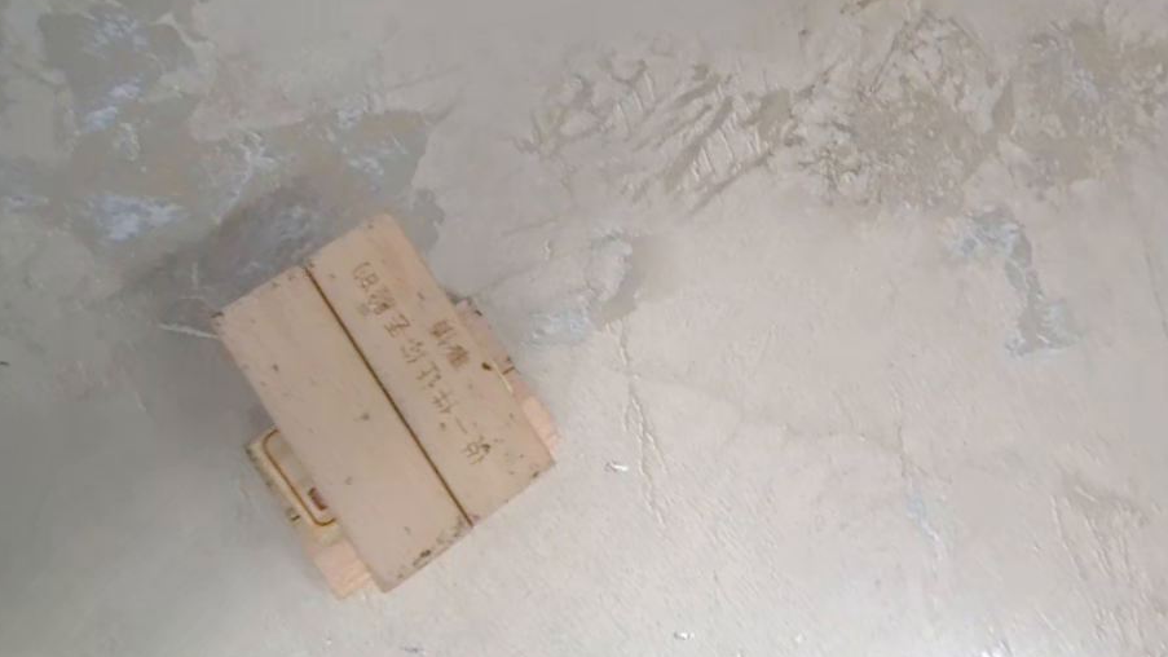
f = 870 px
> Report the longest visible dimension of the plain plank at (286, 340). Answer in a sentence.
At its longest, the plain plank at (286, 340) measures roughly 74 mm.
> Along the viewing direction, how far away is the plain plank at (286, 340)? Answer in a sentence.
In this image, the depth of the plain plank at (286, 340) is roughly 211 mm.
